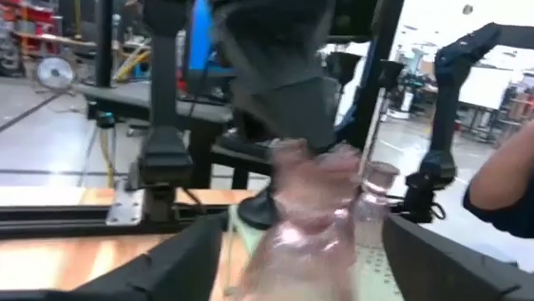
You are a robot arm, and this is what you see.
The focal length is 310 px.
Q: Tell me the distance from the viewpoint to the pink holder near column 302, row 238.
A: 13.8 cm.
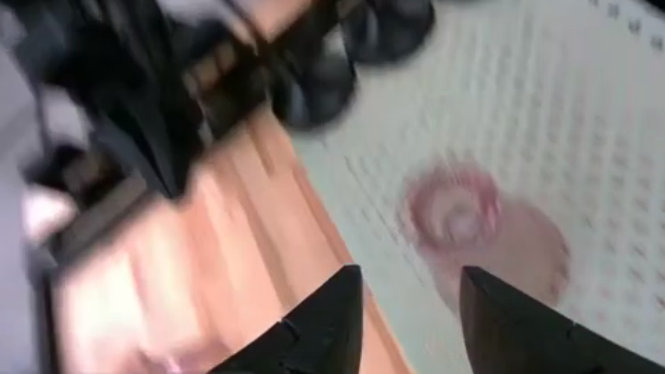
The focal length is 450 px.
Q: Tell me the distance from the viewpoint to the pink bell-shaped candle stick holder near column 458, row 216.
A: 40.2 cm.
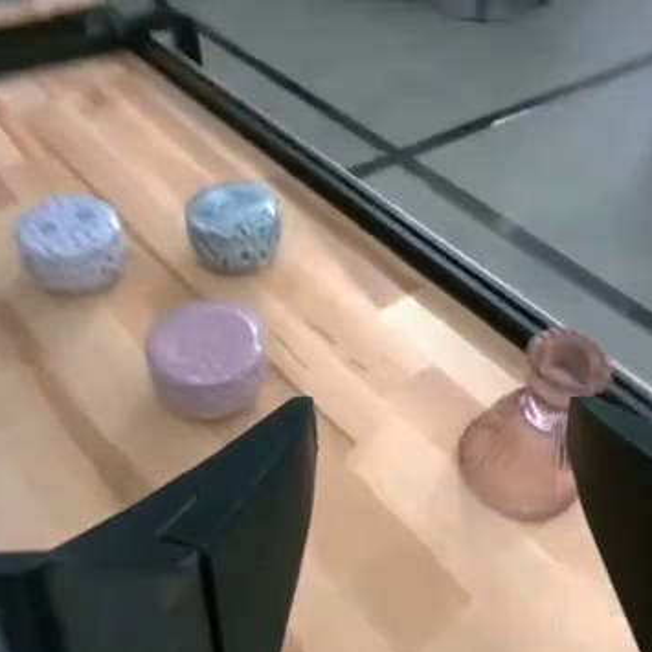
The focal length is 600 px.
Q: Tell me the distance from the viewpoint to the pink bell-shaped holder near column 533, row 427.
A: 28.8 cm.
